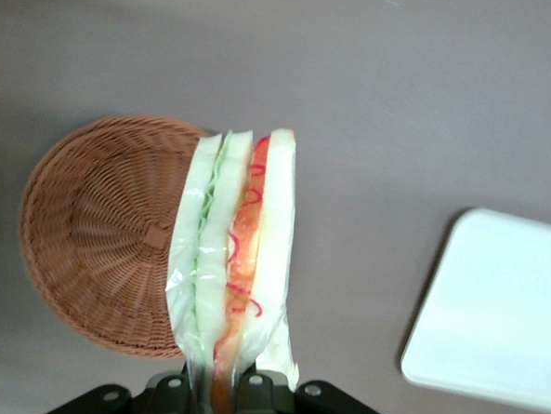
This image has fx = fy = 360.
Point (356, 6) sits 41 cm from the camera.
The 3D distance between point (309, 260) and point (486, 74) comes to 31 cm.
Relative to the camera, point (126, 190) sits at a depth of 44 cm.
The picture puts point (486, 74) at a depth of 43 cm.
